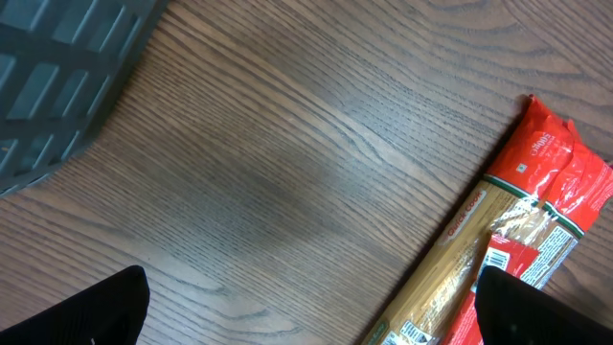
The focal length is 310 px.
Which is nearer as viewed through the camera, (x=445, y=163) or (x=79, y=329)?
(x=79, y=329)

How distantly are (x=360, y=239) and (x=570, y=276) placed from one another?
0.599ft

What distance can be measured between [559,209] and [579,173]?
28 millimetres

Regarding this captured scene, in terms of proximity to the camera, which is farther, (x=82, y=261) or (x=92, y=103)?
(x=82, y=261)

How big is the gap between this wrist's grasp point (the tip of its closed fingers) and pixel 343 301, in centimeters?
17.5

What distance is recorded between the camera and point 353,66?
0.732ft

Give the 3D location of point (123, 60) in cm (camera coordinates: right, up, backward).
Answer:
(-11.6, 7.1, -19.4)

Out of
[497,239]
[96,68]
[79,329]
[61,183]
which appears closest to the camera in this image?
[79,329]

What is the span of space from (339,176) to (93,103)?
0.553 ft

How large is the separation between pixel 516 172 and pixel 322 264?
6.12 inches

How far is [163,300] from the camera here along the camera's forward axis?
0.25m

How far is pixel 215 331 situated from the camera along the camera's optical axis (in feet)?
0.83

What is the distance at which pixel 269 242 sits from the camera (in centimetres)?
24.2

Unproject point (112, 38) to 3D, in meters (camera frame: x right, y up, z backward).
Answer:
(-0.106, 0.073, -0.167)

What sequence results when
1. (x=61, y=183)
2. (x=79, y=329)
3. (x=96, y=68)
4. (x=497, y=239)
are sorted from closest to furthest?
(x=79, y=329)
(x=96, y=68)
(x=497, y=239)
(x=61, y=183)

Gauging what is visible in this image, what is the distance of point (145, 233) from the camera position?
23.7 cm

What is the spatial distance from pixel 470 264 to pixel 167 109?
242 millimetres

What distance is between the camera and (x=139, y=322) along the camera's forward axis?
85mm

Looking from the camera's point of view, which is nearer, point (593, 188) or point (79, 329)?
point (79, 329)

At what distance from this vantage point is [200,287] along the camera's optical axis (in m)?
0.25

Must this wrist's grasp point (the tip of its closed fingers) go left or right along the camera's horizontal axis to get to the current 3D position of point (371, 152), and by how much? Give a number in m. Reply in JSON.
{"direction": "right", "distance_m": 0.048}

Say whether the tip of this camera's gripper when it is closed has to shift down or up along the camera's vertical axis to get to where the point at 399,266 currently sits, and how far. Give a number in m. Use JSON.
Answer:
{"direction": "down", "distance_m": 0.041}

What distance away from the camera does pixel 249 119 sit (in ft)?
0.74

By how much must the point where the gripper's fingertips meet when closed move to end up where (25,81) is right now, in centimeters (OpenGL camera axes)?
(-11.3, 7.1, -2.9)

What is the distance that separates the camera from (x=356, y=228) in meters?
0.24

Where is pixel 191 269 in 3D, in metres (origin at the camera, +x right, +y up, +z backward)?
(-0.092, -0.075, -0.243)

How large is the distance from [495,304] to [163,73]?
230mm
